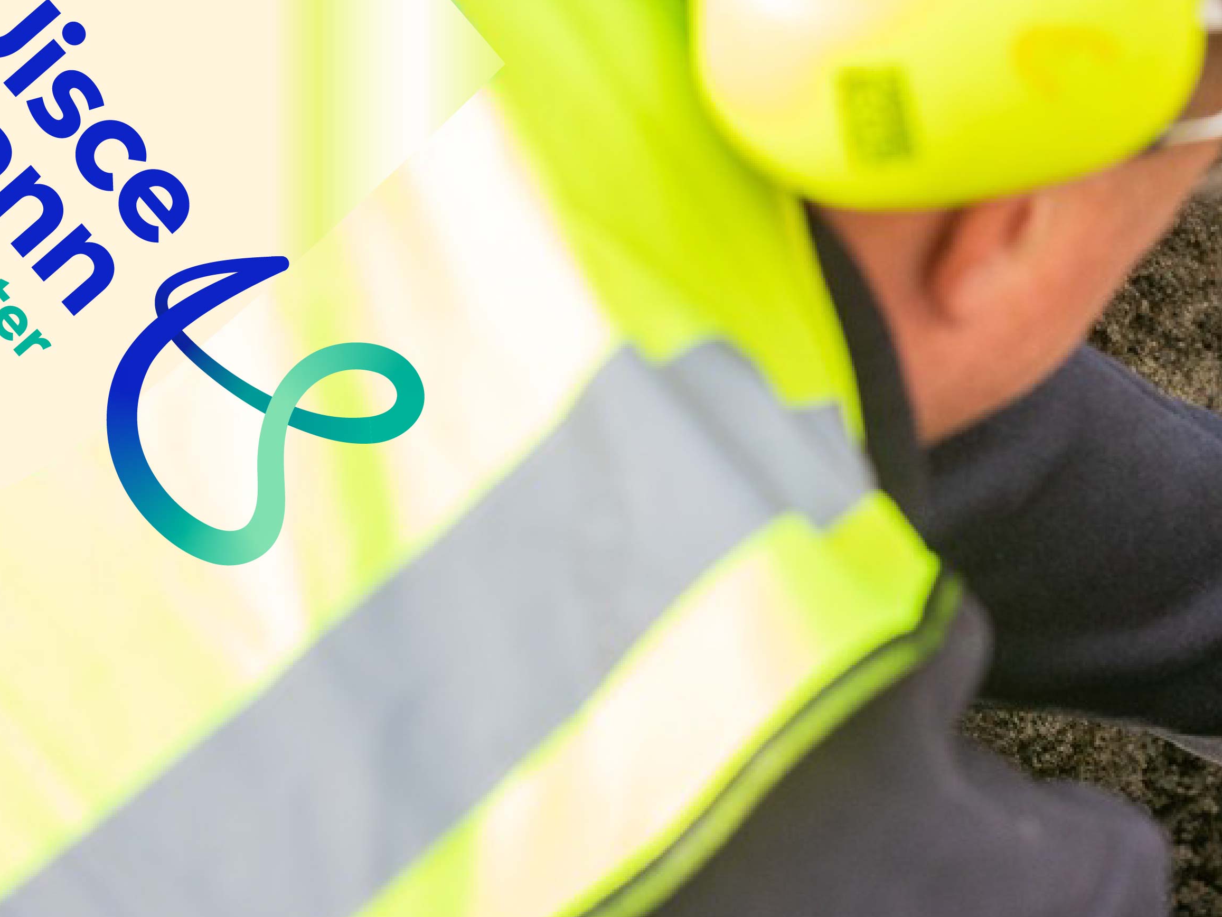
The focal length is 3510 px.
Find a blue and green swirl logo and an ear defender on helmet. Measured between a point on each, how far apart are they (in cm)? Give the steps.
Blue and green swirl logo: pixel (263, 403), depth ≈ 78.2 cm
Ear defender on helmet: pixel (947, 3), depth ≈ 76.8 cm
Gap across the image ≈ 17.5 cm
Depth gap = 78.2 - 76.8 = 1.4 cm
Distance = sqrt(gap across the image^2 + depth gap^2) = sqrt(17.5^2 + 1.4^2) = 17.6 cm
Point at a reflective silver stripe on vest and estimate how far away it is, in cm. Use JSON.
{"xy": [398, 716], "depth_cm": 76.5}
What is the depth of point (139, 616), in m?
0.775
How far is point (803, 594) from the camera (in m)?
0.761
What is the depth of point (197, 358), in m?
0.787
